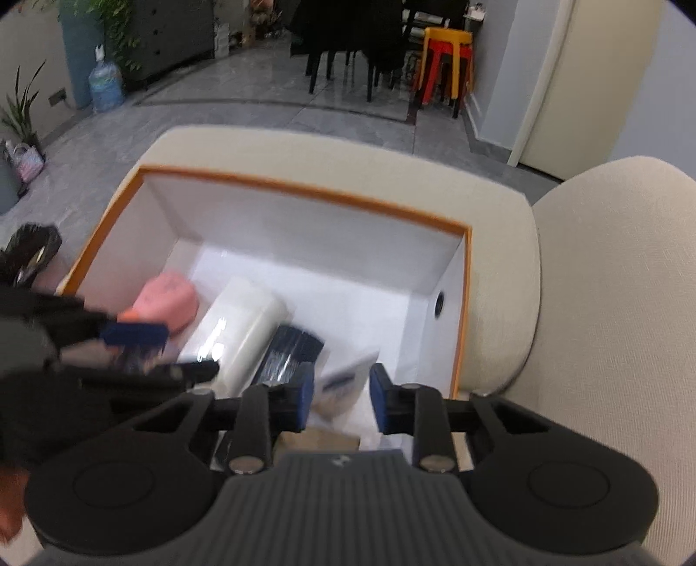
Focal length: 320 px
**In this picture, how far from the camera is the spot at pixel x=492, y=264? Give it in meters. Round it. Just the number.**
0.34

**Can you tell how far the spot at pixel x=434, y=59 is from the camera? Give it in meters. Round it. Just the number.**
1.51

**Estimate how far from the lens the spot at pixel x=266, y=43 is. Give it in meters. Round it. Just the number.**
3.06

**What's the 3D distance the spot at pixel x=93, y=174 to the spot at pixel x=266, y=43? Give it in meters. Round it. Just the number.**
3.15

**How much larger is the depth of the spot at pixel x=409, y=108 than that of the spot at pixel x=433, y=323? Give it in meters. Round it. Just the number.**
1.52

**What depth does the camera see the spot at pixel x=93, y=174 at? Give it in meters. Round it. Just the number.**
1.17

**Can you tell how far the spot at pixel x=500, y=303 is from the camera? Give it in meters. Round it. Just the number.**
0.32

